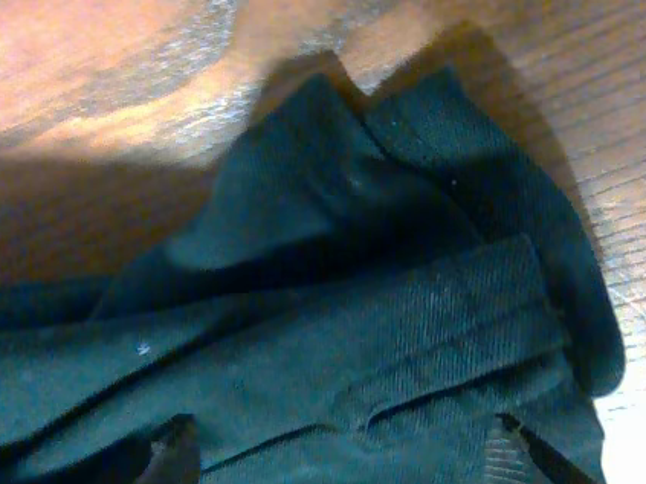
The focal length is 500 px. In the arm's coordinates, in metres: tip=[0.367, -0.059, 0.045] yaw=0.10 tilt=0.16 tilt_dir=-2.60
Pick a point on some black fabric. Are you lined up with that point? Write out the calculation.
Black fabric: pixel (368, 307)
Spot straight below the gripper: (354, 384)
Error right in the image: about 0.002 m
Error up in the image: about 0.018 m
Image right, in the arm's axes = (cos(yaw), sin(yaw)) = (cos(0.10), sin(0.10)) = (0.995, 0.100)
Image up, in the arm's axes = (-sin(yaw), cos(yaw)) = (-0.100, 0.995)
Move = error right * image right + error up * image up = 0.002 * (0.995, 0.100) + 0.018 * (-0.100, 0.995) = (0.000, 0.018) m
Goal = tip + move = (0.367, -0.059) + (0.000, 0.018) = (0.367, -0.041) m
Distance to move = sqrt(0.000^2 + 0.018^2) = 0.018 m
Lined up (within 0.02 m)? 0.018 < 0.02, so yes
